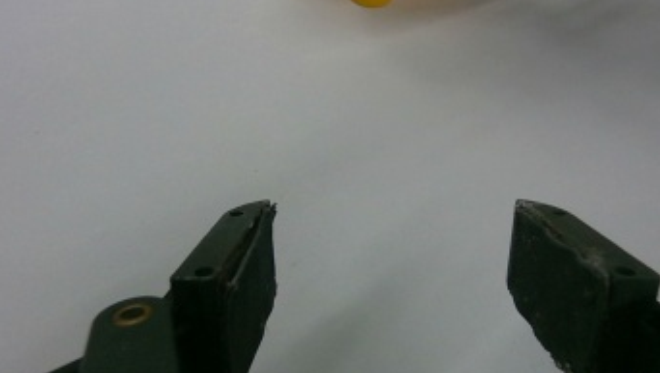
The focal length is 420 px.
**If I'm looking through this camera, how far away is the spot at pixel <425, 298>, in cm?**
15.5 cm

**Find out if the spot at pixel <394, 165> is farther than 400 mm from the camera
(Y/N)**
N

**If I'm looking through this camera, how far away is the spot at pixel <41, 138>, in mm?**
188 mm

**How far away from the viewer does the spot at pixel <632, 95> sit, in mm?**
234 mm

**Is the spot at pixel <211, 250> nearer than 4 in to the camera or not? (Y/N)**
Y

